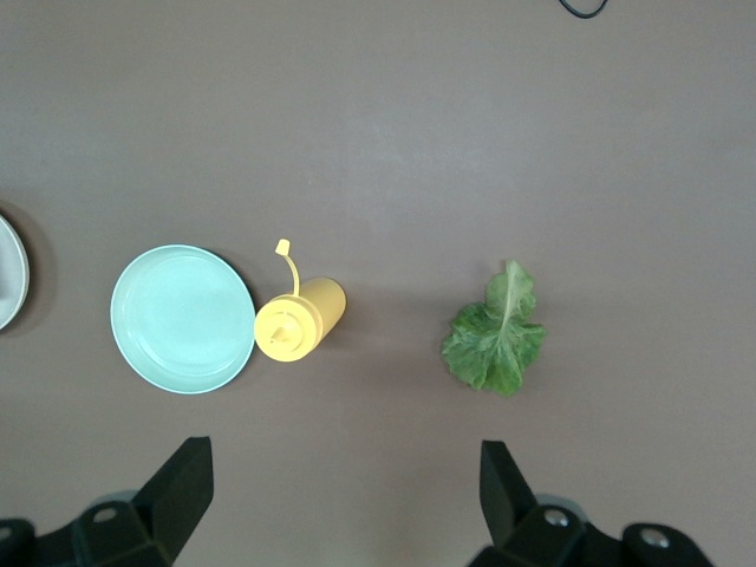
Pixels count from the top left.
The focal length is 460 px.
(1) For the bottle, the stationary target, which direction must the lettuce be moved horizontally in the image?
1) left
2) right
Solution: 1) left
(2) Suppose the gripper extends 6 inches forward. Do the fingertips end up short of the point level with the bottle?
1) No
2) Yes
Solution: 2) Yes
(3) If the gripper moves 8 inches forward, will its fingertips overshoot the lettuce?
1) Yes
2) No
Solution: 2) No
